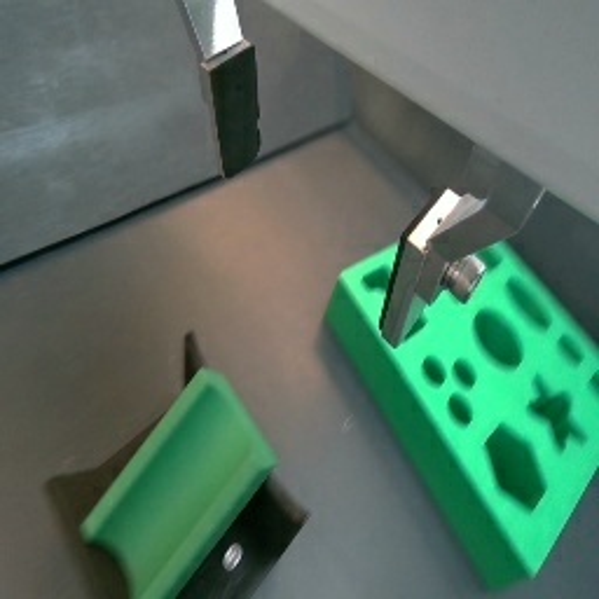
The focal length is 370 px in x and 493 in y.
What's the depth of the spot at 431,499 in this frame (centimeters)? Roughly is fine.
32
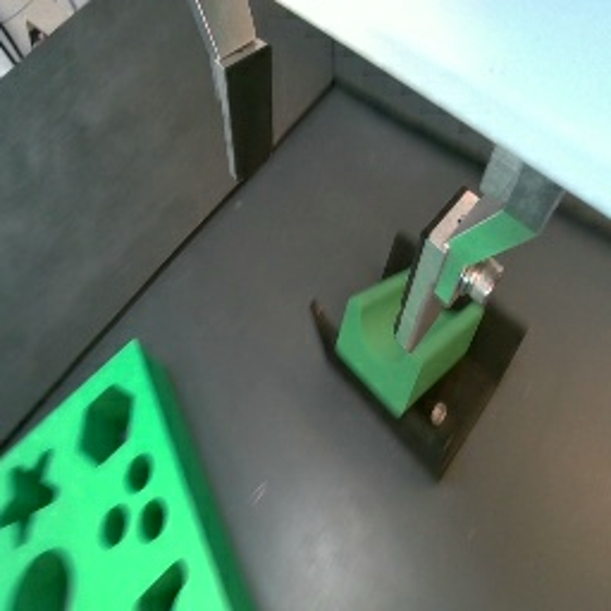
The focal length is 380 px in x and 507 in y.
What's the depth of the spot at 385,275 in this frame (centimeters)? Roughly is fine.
35
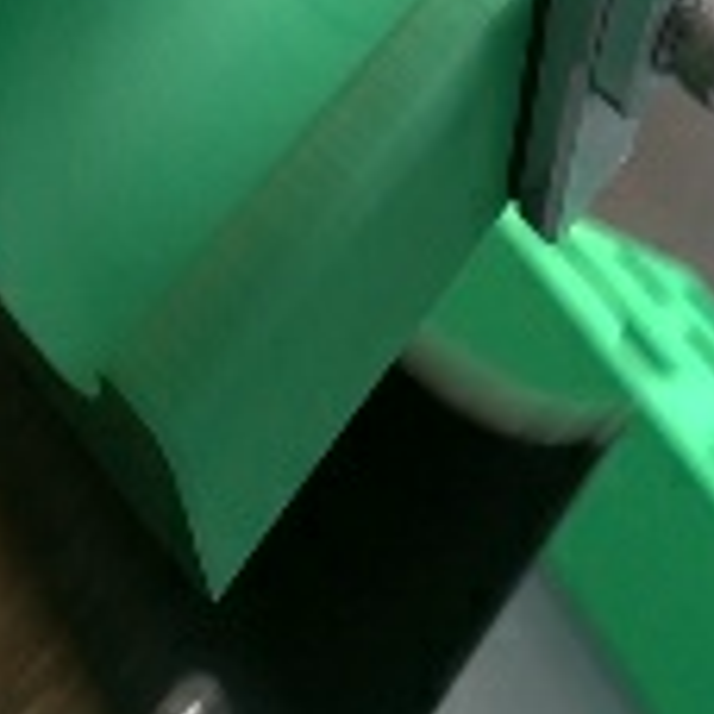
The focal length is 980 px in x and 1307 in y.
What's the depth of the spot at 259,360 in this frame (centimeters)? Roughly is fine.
10
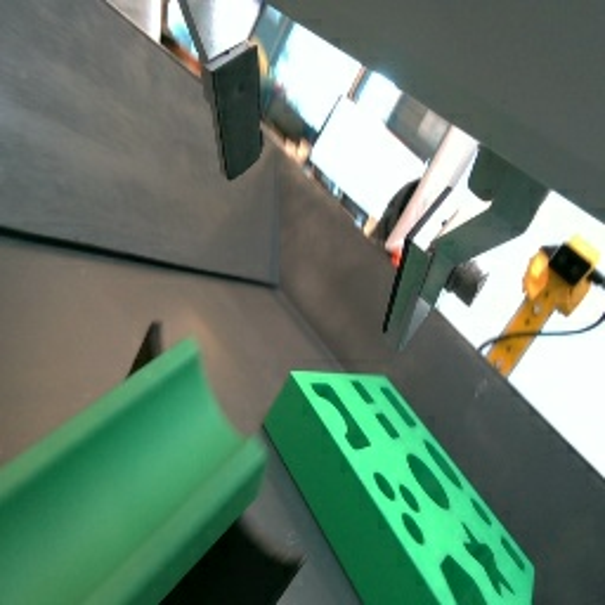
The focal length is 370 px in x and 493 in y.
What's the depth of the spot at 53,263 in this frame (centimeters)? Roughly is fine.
31
